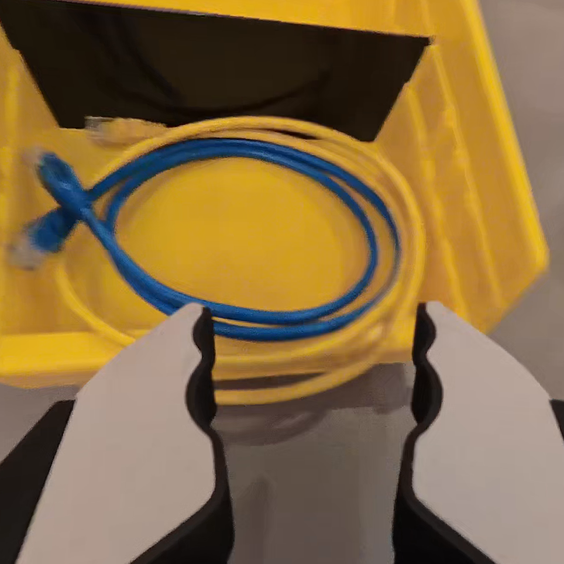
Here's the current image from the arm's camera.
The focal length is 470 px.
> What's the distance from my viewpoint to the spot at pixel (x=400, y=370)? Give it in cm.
25.2 centimetres
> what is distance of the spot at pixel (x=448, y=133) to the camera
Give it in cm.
22.7 centimetres
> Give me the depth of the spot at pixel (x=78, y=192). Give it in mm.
216 millimetres
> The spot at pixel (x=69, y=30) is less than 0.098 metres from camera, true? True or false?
false
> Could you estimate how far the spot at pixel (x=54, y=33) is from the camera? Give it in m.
0.231 metres
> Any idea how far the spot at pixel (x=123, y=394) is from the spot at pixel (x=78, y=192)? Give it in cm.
14.7 centimetres
